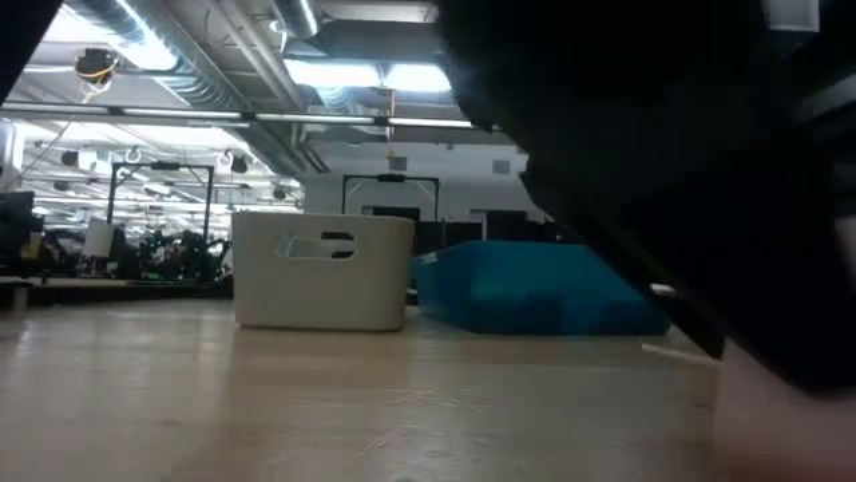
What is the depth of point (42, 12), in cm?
31.9
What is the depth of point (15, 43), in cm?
32.5
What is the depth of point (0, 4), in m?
0.303
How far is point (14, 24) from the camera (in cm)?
31.6
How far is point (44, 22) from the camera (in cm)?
32.4
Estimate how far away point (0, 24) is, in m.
0.312
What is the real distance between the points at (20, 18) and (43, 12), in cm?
1.5
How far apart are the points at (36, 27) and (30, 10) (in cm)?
1.3
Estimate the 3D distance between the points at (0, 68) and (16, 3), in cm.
5.7
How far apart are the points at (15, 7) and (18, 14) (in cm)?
0.5
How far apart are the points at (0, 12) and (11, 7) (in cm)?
0.8
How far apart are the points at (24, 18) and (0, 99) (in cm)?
7.6
